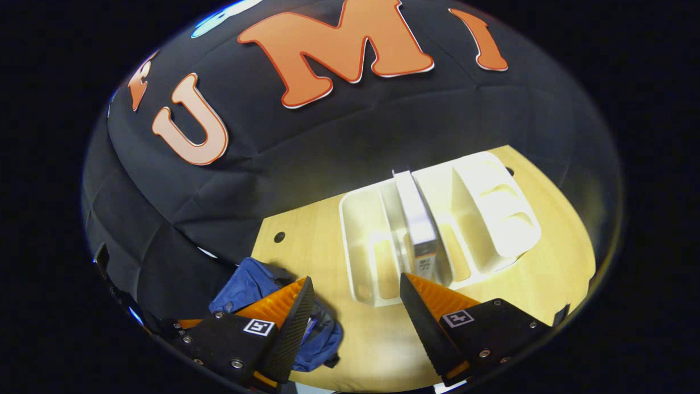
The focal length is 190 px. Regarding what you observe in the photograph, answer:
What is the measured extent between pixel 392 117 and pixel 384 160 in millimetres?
153

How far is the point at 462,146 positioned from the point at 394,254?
0.44 meters

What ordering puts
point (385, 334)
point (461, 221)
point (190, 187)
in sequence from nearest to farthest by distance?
point (385, 334), point (461, 221), point (190, 187)

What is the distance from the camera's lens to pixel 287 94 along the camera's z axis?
331 mm

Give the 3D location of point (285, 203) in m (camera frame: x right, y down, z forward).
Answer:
(-0.234, 0.022, 0.650)

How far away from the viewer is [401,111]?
399 millimetres

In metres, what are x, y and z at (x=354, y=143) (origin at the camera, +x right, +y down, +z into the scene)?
(0.013, -0.158, 0.467)

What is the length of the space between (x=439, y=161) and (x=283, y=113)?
47.9 centimetres

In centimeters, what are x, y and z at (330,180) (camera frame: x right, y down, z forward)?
(-5.9, -6.0, 57.6)

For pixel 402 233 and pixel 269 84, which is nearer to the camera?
pixel 269 84

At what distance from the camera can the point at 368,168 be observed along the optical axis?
1.794 ft

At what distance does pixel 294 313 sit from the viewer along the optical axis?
0.269ft

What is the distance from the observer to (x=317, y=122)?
0.40 m

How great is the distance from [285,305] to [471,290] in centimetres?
36.8

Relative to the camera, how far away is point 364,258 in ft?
1.22

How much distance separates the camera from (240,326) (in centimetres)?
5.3

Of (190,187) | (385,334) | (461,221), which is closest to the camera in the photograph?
(385,334)

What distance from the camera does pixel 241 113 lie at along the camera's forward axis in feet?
1.12

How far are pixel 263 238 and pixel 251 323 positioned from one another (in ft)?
2.11

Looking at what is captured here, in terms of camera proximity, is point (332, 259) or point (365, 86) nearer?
point (365, 86)

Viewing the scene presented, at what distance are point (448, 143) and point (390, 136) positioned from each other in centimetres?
19.2

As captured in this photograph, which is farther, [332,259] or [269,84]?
[332,259]

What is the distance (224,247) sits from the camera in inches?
26.61
